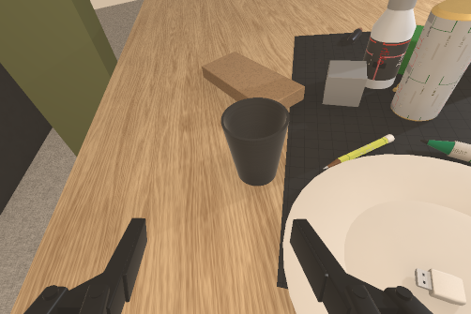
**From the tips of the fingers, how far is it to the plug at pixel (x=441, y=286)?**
7.9 in

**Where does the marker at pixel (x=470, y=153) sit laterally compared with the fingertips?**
11.0 in right

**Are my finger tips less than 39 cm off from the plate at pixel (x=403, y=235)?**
Yes

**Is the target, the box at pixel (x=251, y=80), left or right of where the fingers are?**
Right

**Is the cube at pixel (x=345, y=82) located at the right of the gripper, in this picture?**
Yes

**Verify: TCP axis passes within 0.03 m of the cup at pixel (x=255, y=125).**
No

